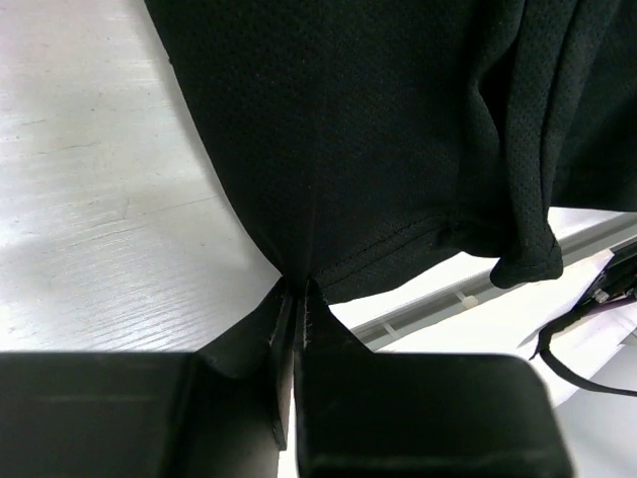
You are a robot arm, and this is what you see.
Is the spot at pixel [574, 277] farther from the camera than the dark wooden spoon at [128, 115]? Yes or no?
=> The camera can't see the dark wooden spoon from here.
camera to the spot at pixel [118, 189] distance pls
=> It's 9.5 centimeters away.
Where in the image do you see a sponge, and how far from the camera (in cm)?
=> I don't see the sponge anywhere in the frame.
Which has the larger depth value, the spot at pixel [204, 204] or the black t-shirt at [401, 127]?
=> My answer is the black t-shirt at [401, 127].
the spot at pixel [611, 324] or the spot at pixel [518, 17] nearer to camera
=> The spot at pixel [518, 17] is the nearer one.
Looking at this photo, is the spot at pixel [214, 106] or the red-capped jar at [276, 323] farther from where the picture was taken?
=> No red-capped jar in view, so I can't say.
